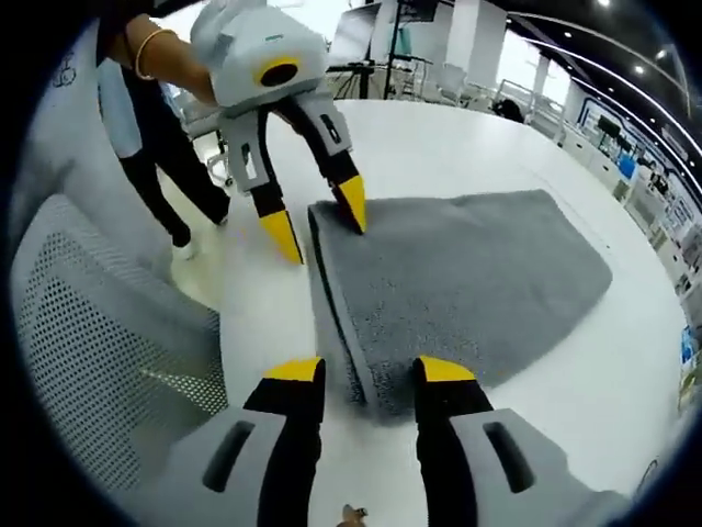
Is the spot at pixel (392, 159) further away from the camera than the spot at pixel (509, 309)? yes
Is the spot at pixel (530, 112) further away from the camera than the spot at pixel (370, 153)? yes
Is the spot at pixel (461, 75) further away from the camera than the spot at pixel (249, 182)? yes
